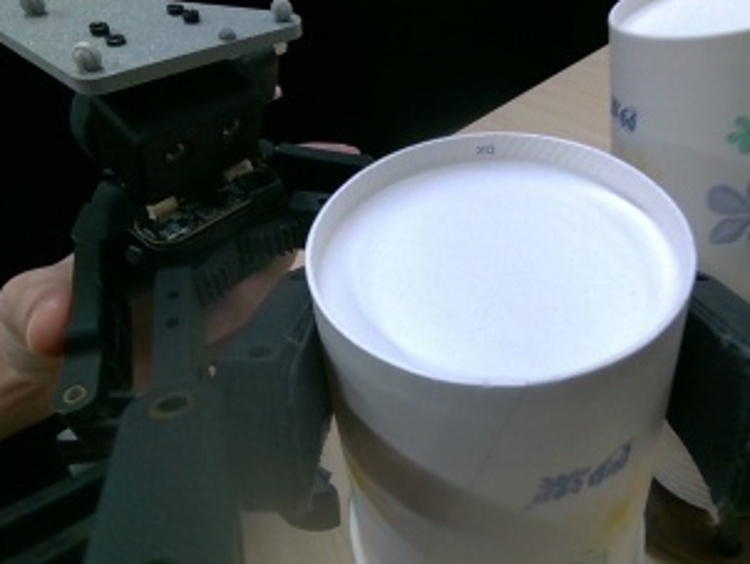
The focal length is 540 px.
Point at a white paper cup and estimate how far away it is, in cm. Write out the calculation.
Location: (500, 257)
Opposite edges: (326, 347), (676, 347)
Size in pixels = 676 - 326 = 350 px
Real size ≈ 4.7 cm
Depth = focal length · real size / size in pixels = 540 · 4.7 / 350 = 7.3 cm
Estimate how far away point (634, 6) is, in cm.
13.3
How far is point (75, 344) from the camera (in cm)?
13.4
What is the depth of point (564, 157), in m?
0.090
